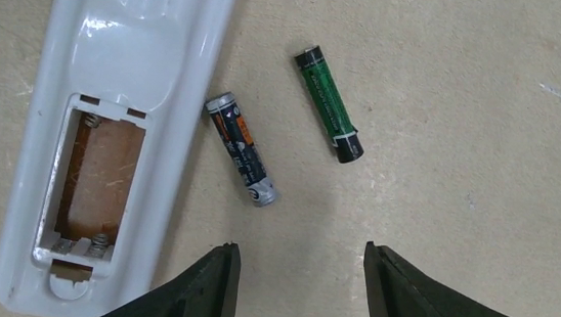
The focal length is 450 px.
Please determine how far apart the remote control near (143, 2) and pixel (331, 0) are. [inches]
2.5 in
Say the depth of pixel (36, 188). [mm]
139 mm
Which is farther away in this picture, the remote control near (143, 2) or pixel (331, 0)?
pixel (331, 0)
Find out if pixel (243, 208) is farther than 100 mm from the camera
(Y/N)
Y
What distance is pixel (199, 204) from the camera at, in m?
0.166 m
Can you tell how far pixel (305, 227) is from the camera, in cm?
17.4 cm
